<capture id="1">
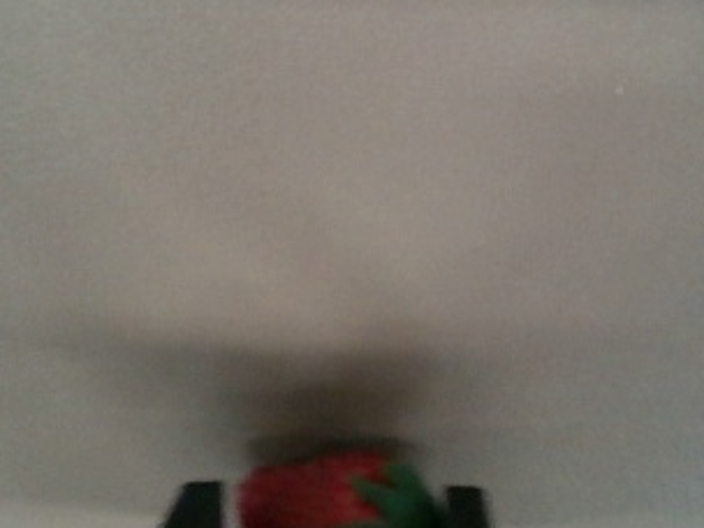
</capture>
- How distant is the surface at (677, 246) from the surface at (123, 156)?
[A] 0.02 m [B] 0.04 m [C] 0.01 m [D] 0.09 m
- [D] 0.09 m
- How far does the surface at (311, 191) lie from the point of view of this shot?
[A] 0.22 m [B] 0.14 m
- [B] 0.14 m
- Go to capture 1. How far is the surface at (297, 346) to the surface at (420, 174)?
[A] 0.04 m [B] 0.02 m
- [A] 0.04 m
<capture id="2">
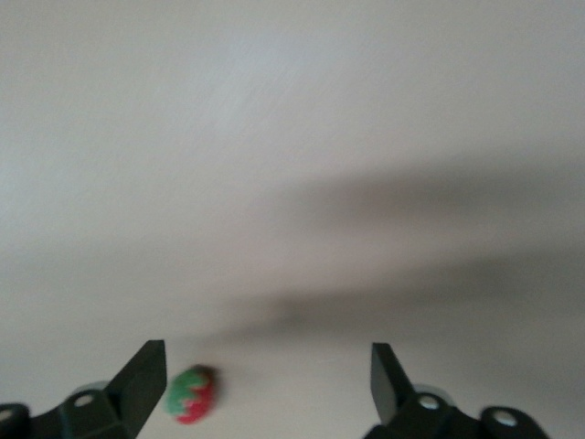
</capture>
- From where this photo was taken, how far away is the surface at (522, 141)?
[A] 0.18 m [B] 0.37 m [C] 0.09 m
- [A] 0.18 m
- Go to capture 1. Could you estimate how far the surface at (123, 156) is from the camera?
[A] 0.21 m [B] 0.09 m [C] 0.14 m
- [C] 0.14 m
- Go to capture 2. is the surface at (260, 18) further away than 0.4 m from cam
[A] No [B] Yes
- [A] No
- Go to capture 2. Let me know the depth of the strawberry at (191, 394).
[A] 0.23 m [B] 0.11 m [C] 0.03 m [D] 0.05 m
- [A] 0.23 m
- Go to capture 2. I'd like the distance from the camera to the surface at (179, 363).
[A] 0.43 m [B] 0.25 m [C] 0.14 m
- [B] 0.25 m
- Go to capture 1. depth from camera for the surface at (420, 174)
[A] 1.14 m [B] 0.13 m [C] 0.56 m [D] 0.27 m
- [B] 0.13 m
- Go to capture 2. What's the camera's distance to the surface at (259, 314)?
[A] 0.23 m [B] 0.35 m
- [A] 0.23 m
